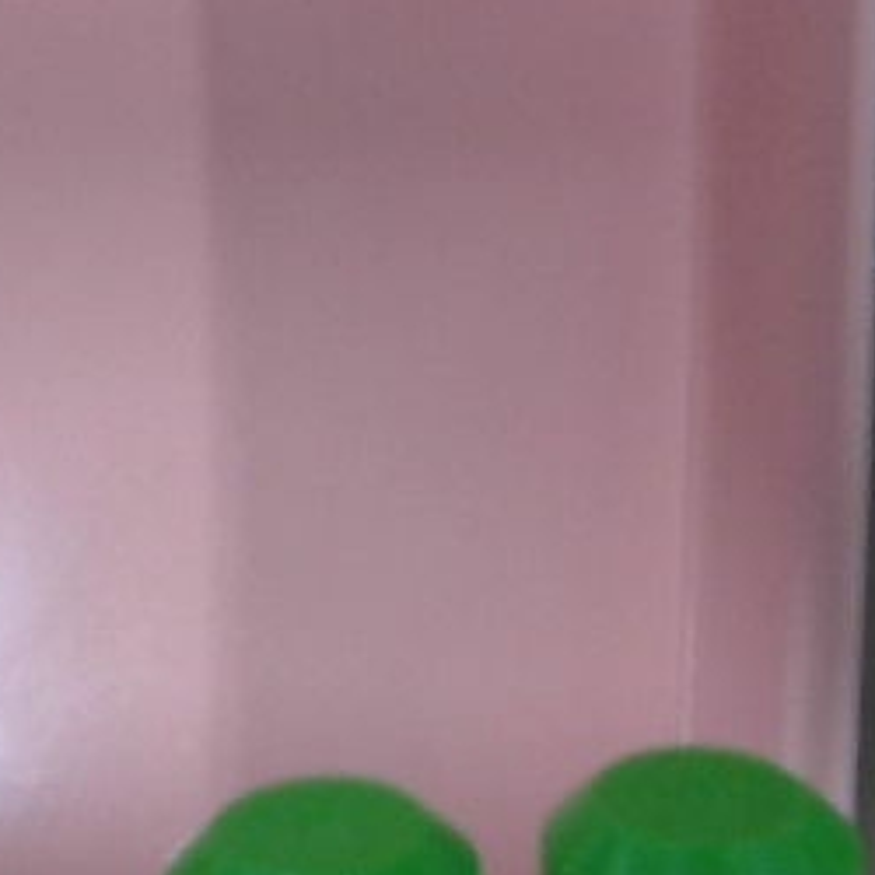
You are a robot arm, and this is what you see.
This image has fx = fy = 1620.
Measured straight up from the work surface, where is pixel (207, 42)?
0 millimetres
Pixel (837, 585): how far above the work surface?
98 millimetres
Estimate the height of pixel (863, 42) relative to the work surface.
99 millimetres
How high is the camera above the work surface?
323 millimetres
